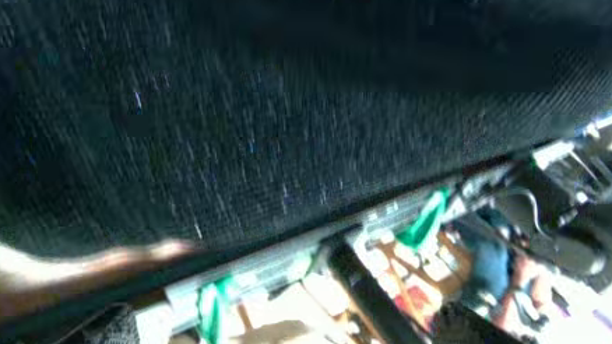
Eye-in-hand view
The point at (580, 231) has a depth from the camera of 44.1 cm.
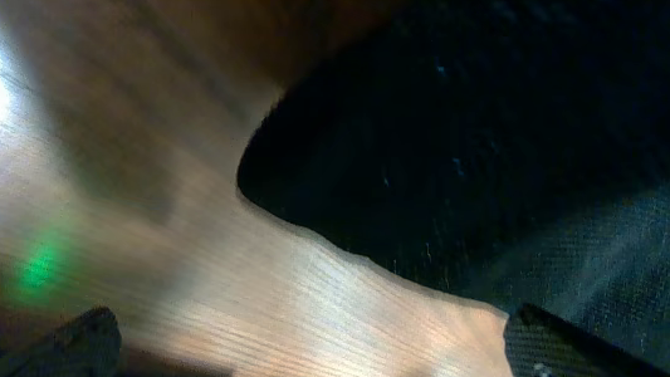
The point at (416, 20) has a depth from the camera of 9.4 cm.
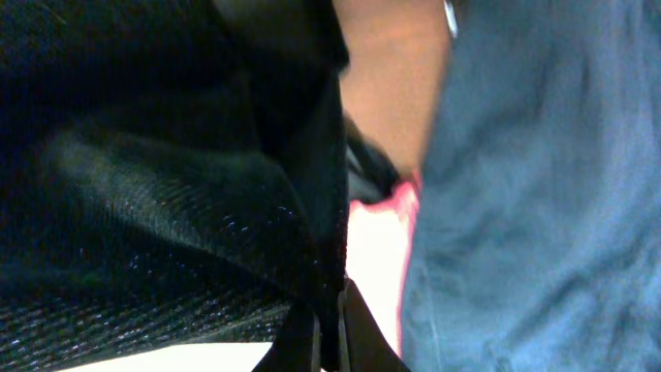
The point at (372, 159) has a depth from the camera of 28.8 cm.
